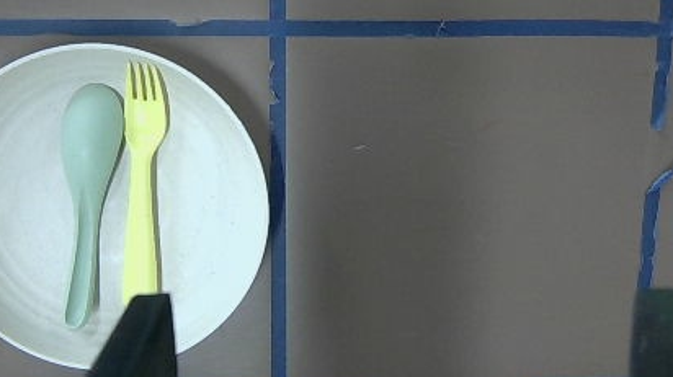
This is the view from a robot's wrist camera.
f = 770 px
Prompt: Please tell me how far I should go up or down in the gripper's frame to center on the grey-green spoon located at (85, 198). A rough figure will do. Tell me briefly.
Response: Shift 65 millimetres down.

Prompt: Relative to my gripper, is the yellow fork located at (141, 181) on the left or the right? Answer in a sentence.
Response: With respect to the fingers, the yellow fork located at (141, 181) is located on the left.

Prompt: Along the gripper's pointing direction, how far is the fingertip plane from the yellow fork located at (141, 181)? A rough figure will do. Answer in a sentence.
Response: Along the gripper's pointing direction, the yellow fork located at (141, 181) lies ahead of the fingertips by 289 millimetres.

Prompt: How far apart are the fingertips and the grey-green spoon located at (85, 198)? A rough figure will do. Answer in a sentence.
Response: The Euclidean distance from the gripper fingertips to the grey-green spoon located at (85, 198) is 342 millimetres.

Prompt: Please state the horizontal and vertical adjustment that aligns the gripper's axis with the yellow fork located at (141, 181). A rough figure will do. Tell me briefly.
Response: Move 141 millimetres left and 55 millimetres down.

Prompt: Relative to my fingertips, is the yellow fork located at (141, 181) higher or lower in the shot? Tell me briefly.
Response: In the shot, the yellow fork located at (141, 181) appears higher than the fingertips.

